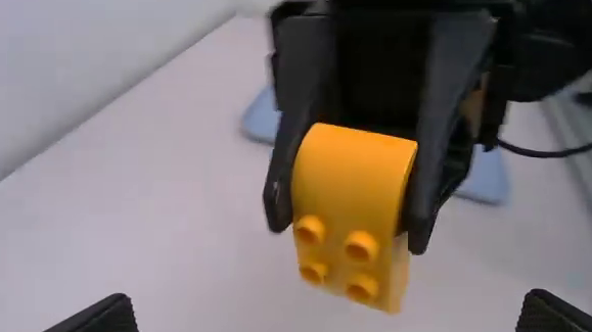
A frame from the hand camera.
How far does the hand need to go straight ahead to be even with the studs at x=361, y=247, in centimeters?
1.4 cm
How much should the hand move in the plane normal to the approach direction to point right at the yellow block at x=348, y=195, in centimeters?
right 0.5 cm, then up 2.1 cm
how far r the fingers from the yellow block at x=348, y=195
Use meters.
0.029 m
